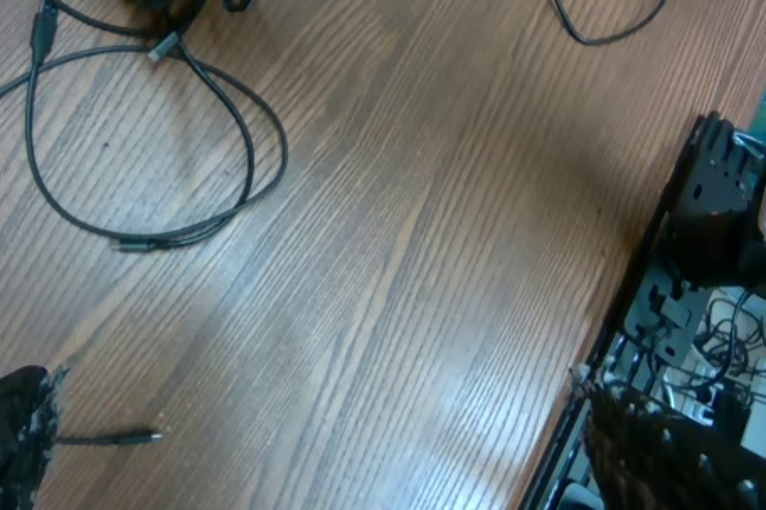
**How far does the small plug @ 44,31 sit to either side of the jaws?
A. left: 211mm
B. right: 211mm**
A

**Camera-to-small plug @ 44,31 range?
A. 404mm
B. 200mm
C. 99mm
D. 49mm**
A

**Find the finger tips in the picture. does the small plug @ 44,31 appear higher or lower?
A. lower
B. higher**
B

